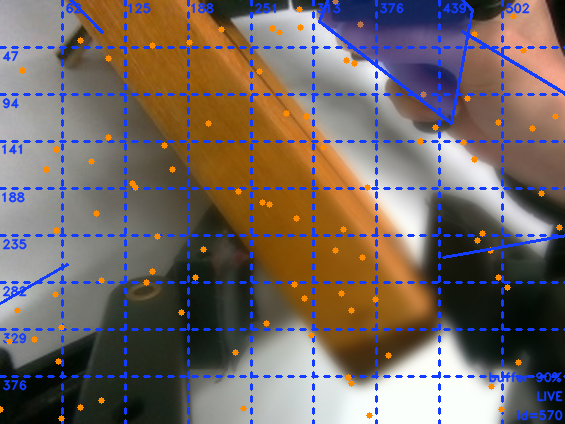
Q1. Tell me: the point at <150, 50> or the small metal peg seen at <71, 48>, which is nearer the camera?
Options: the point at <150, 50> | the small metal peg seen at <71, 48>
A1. the point at <150, 50>

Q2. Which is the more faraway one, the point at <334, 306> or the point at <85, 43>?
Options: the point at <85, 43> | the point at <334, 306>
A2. the point at <85, 43>

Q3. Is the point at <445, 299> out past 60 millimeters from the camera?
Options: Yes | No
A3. Yes

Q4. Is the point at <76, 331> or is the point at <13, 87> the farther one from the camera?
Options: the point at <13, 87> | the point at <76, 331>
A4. the point at <13, 87>

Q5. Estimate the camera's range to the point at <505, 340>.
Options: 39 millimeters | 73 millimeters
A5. 73 millimeters

